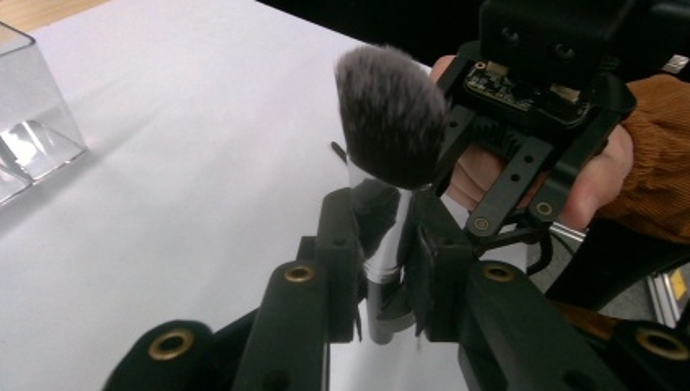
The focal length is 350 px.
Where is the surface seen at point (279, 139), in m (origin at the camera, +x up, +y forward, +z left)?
(0.050, 0.312, 0.059)

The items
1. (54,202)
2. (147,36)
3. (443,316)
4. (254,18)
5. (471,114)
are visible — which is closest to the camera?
(443,316)

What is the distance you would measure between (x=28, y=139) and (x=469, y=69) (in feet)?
0.855

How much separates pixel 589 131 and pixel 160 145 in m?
0.282

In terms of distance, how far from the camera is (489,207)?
0.407ft

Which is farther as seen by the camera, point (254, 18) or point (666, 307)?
point (666, 307)

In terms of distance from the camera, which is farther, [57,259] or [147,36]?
[147,36]

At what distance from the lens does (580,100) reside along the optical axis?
137 mm

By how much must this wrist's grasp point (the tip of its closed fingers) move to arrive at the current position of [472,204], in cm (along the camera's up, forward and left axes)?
(0.3, 8.4, -6.2)

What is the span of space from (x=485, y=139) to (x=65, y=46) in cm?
38.6

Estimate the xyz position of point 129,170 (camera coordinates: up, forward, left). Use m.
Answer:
(0.019, 0.259, 0.160)

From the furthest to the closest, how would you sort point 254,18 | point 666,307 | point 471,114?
point 666,307 > point 254,18 > point 471,114

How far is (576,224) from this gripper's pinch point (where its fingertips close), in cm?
8.1

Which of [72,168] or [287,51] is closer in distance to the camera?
[72,168]

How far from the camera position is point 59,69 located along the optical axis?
0.310 m

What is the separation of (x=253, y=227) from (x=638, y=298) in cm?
154.9

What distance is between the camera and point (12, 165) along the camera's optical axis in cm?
21.7

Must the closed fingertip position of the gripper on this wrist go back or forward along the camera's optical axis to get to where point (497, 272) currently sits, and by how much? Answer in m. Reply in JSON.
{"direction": "back", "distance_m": 0.043}

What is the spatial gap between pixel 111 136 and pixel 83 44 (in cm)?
13.5

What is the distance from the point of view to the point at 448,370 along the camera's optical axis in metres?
0.216

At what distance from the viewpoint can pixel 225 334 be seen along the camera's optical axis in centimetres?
6.5

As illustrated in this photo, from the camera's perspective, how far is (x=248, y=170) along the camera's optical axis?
282 mm

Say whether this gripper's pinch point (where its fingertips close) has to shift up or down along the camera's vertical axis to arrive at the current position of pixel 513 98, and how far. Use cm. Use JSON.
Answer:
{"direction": "up", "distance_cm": 4.7}

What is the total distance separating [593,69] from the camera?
4.90 inches

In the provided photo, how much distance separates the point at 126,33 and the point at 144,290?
293 millimetres

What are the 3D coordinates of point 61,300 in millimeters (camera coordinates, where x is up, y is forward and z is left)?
(-58, 196, 159)

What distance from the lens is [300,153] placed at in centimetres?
30.6
